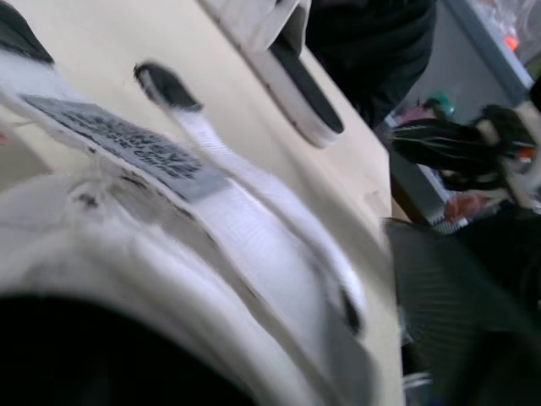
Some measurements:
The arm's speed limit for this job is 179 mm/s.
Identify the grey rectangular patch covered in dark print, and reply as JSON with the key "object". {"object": "printed label"}
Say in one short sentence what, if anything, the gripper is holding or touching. I can't tell, because no gripper fingers can be clearly made out in this blurry view.
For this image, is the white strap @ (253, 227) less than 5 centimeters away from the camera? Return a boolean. False
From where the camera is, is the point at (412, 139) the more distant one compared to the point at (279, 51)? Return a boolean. False
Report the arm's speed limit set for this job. 179 mm/s
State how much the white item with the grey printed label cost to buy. The photo can't show what it cost, so I can't tell.
